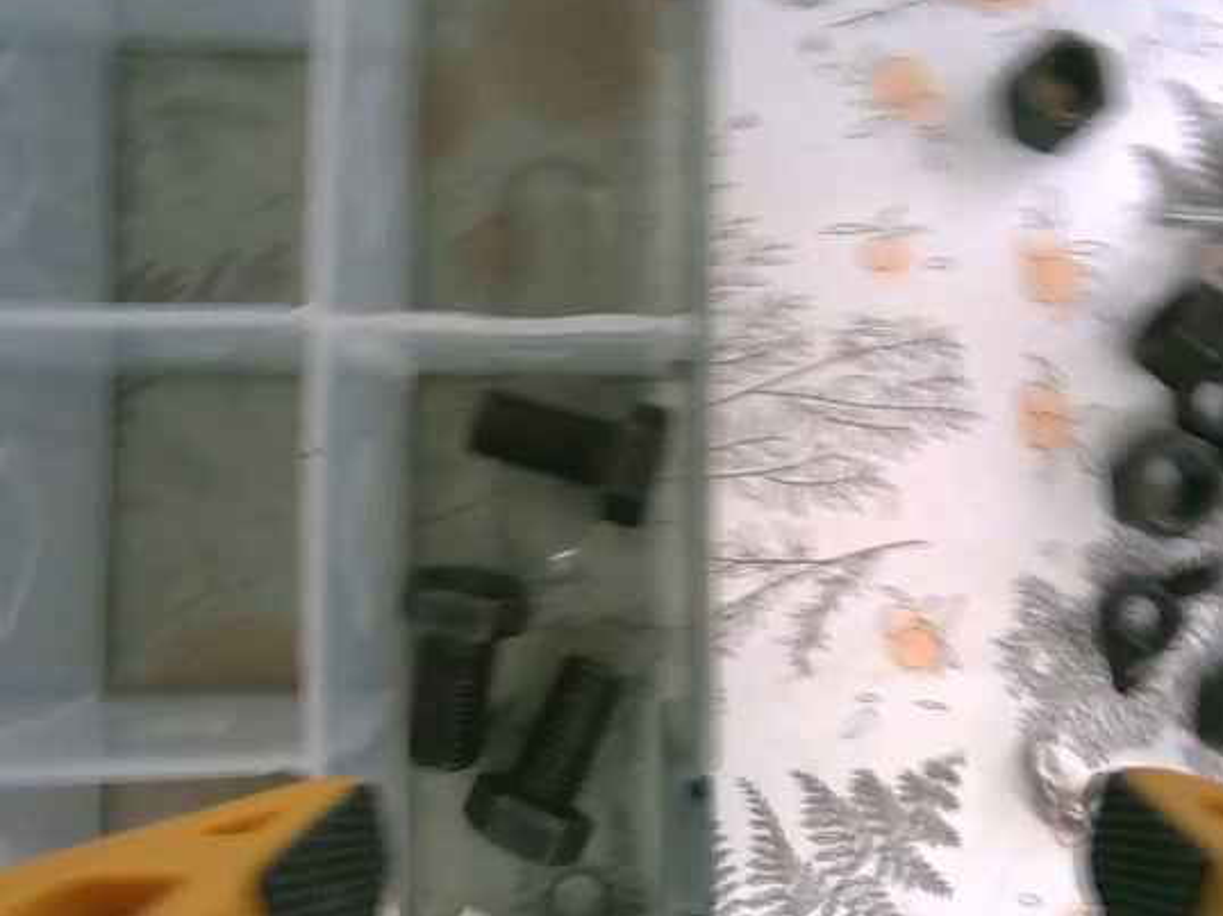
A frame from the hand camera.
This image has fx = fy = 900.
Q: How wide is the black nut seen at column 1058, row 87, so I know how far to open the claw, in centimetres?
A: About 2.7 centimetres
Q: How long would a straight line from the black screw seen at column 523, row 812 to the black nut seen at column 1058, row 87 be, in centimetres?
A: About 20.2 centimetres
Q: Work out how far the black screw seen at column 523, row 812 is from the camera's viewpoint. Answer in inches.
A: About 7.0 inches
